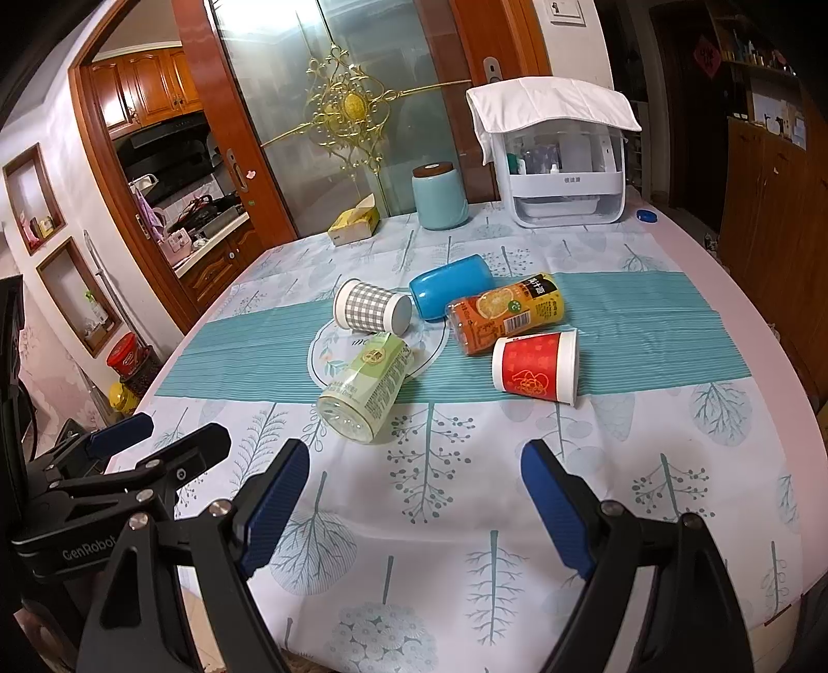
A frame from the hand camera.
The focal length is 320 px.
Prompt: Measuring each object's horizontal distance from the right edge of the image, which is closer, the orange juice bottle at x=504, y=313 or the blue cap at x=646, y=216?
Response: The blue cap

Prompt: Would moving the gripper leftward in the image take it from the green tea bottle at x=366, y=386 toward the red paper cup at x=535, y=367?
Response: No

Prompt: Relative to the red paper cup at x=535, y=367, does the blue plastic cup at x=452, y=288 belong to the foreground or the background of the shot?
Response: The background

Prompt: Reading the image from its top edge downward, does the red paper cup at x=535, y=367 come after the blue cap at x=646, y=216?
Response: Yes

